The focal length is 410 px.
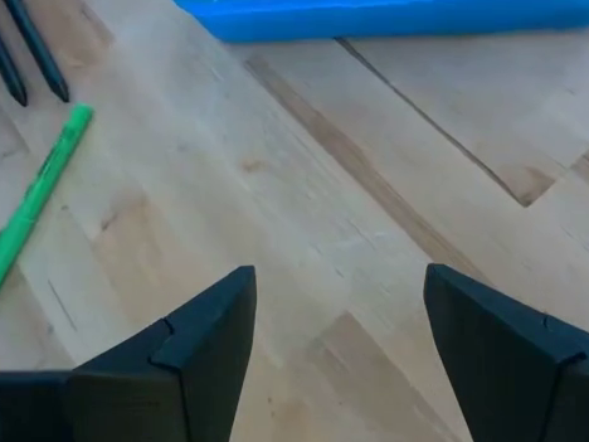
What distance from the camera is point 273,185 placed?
0.207 metres

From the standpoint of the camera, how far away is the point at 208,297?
0.278 ft

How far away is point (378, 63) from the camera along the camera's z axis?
20.2 cm

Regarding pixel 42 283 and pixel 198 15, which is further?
pixel 42 283

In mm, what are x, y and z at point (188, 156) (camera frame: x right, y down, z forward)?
(-57, -35, 225)

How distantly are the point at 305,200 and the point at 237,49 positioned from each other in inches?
3.77

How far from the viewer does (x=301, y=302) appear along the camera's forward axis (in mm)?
193

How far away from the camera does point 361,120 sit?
0.199 meters

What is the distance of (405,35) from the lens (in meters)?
0.199

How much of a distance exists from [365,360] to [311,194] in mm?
80

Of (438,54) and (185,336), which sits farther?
(438,54)

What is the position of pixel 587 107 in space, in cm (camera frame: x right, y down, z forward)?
(12.6, -4.9, 17.0)

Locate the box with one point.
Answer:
(400,11)

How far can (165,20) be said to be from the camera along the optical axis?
24.5 centimetres

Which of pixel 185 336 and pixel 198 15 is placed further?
pixel 198 15

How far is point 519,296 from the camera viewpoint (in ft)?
0.545

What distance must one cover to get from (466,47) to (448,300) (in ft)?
0.483

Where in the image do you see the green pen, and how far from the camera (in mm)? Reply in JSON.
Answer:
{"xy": [25, 213], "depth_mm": 243}

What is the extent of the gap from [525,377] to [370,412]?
0.123 meters
